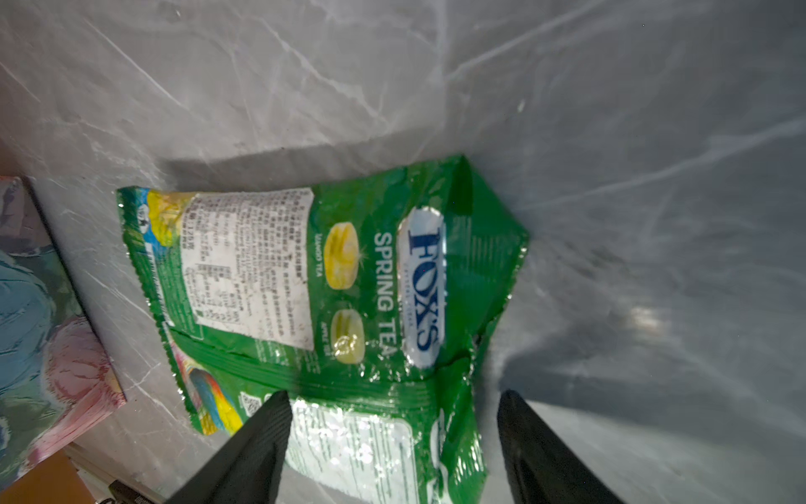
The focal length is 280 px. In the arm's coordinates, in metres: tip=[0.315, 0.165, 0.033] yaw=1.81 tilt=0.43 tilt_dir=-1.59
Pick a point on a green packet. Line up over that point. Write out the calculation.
Green packet: pixel (334, 292)
Where the gripper would land: (395, 407)
Error right in the picture ≈ -0.018 m
Error up in the picture ≈ 0.039 m
Picture right, in the arm's axes = (cos(yaw), sin(yaw)) = (cos(1.81), sin(1.81)) = (-0.237, 0.972)
Picture up, in the arm's axes = (-sin(yaw), cos(yaw)) = (-0.972, -0.237)
Move = error right × picture right + error up × picture up = -0.018 × (-0.237, 0.972) + 0.039 × (-0.972, -0.237) = (-0.034, -0.027) m
New position = tip + move = (0.315, 0.165) + (-0.034, -0.027) = (0.281, 0.138) m
Length of the move = √((-0.034)² + (-0.027)²) = 0.043 m
Lined up before the move (within 0.02 m)? 0.043 ≥ 0.02, so no
